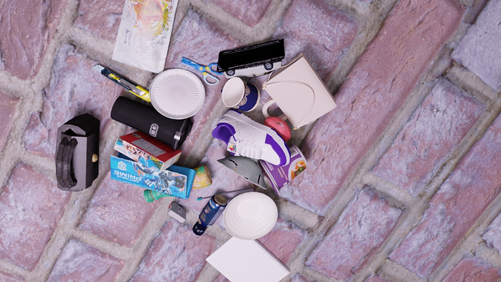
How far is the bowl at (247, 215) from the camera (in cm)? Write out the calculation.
Edges: (222, 214), (278, 214)
Actual size parallel to the image plane ≈ 17.8 cm
Size in pixels = 278 - 222 = 56 px
Focal length ≈ 360 px
Depth = focal length * actual size / size in pixels = 360 * 17.8 / 56 = 114.4 cm
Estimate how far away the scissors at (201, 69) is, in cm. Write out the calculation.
Edges: (183, 56), (216, 84)
Actual size parallel to the image plane ≈ 12.6 cm
Size in pixels = sqrt((216 - 183)^2 + (84 - 56)^2) = 43 px
Depth = focal length * actual size / size in pixels = 360 * 12.6 / 43 = 105.5 cm
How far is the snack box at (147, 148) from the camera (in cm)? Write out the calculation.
Edges: (118, 137), (173, 163)
Actual size parallel to the image plane ≈ 17.4 cm
Size in pixels = sqrt((173 - 118)^2 + (163 - 137)^2) = 61 px
Depth = focal length * actual size / size in pixels = 360 * 17.4 / 61 = 102.7 cm
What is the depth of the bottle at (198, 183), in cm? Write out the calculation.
Edges: (143, 195), (210, 174)
Actual size parallel to the image plane ≈ 21.9 cm
Size in pixels = sqrt((210 - 143)^2 + (195 - 174)^2) = 70 px
Depth = focal length * actual size / size in pixels = 360 * 21.9 / 70 = 112.6 cm
